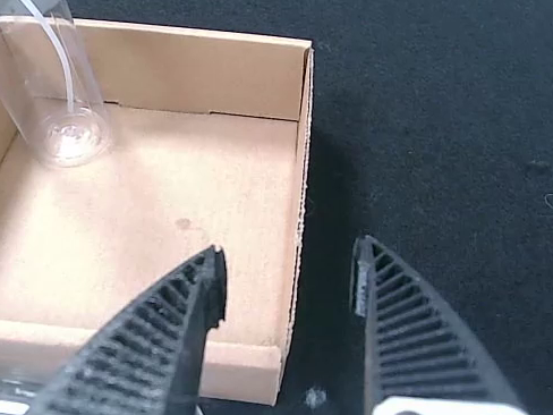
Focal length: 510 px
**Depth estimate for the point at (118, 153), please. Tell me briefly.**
Estimated at 9.7 inches.

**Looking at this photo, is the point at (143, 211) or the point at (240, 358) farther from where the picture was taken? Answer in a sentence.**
The point at (143, 211) is more distant.

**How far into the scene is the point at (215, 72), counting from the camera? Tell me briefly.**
Approximately 9.2 inches.

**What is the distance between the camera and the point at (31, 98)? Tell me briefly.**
Close to 8.2 inches.

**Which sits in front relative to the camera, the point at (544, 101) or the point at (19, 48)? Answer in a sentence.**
The point at (19, 48) is the nearer one.

